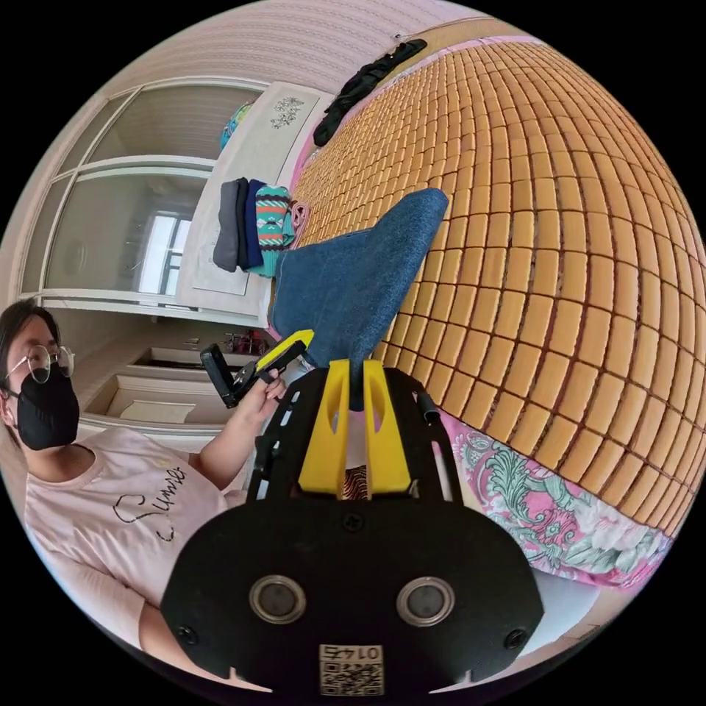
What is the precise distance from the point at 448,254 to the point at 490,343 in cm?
9.9

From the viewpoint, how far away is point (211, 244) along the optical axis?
84.4cm

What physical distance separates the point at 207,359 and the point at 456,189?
412 mm

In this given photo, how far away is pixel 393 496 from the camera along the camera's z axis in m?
0.057

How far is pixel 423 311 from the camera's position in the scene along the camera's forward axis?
0.199 m

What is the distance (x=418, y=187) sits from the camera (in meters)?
0.206

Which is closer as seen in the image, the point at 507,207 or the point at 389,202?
the point at 507,207

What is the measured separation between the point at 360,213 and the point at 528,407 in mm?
367

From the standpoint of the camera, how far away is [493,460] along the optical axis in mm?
130

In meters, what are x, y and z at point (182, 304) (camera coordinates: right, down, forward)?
(-0.952, -0.317, 0.882)

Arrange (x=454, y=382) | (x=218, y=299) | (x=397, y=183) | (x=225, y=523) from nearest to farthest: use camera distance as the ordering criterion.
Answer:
(x=225, y=523) < (x=454, y=382) < (x=397, y=183) < (x=218, y=299)

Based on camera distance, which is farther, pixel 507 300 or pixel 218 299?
pixel 218 299

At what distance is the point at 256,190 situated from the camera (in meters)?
0.451

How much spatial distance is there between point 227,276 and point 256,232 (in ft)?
1.917

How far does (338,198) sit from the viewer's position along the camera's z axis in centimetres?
38.4

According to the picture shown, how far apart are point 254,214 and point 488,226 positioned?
0.638 meters

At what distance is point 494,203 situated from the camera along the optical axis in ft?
0.423

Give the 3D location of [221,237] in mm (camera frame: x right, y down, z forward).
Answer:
(-451, -420, 542)

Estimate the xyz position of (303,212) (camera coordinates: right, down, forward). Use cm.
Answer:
(-16.1, -47.5, 54.5)

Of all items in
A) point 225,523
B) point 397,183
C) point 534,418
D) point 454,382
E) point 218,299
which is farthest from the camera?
point 218,299

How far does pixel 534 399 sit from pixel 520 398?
0.011 meters

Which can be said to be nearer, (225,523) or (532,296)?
(225,523)

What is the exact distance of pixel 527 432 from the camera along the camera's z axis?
111 mm
